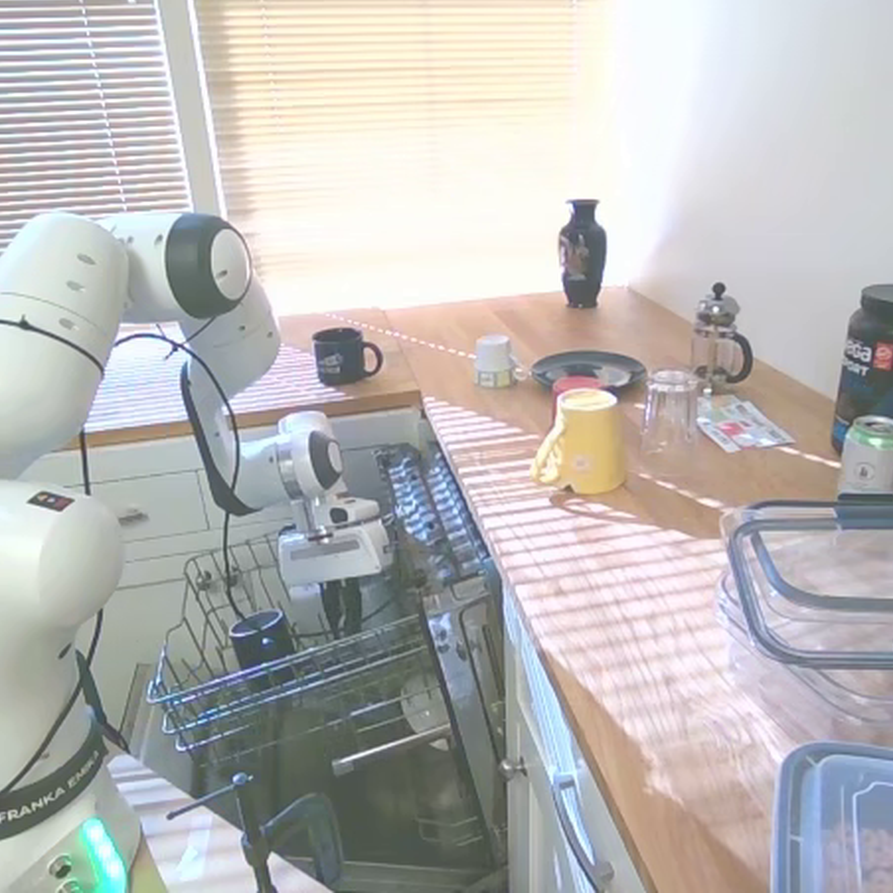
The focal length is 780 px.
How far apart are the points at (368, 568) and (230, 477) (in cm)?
23.5
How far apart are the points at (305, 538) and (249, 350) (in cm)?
38.3
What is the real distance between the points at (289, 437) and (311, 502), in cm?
12.0
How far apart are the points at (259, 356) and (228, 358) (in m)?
0.036
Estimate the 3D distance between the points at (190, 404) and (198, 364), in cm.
6.5
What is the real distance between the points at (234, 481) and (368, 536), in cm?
20.3
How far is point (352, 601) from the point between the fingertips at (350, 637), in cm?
5.8
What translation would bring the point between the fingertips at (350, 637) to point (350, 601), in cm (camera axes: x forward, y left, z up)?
-1.6, -0.2, 5.7
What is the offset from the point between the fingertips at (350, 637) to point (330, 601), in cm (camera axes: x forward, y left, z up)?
0.3, 3.0, 5.3
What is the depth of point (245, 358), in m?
0.906
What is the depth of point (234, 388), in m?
0.940
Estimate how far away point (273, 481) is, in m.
1.055
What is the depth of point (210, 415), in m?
0.977
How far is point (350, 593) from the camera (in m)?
1.153
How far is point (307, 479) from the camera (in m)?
1.058
